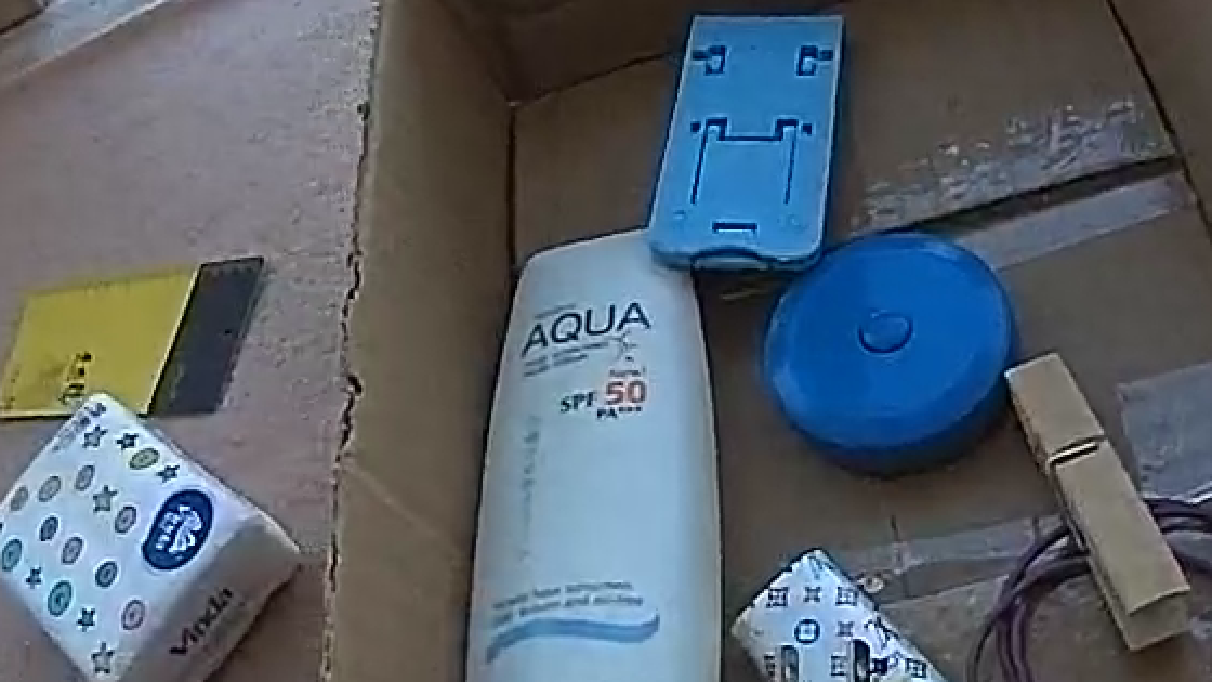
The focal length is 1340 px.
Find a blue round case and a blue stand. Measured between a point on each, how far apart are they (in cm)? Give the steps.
Blue round case: at (888, 366), depth ≈ 24.8 cm
Blue stand: at (747, 150), depth ≈ 28.6 cm
Difference across the image ≈ 5.2 cm
Depth difference = 28.6 - 24.8 = 3.8 cm
Total distance = √(difference across the image² + depth difference²) = √(5.2² + 3.8²) = 6.4 cm
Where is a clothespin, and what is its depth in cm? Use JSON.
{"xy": [1102, 505], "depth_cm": 21.0}
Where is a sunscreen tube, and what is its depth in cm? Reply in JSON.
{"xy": [596, 525], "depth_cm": 23.6}
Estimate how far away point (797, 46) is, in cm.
30.2
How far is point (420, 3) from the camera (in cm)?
31.4
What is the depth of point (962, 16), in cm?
30.1
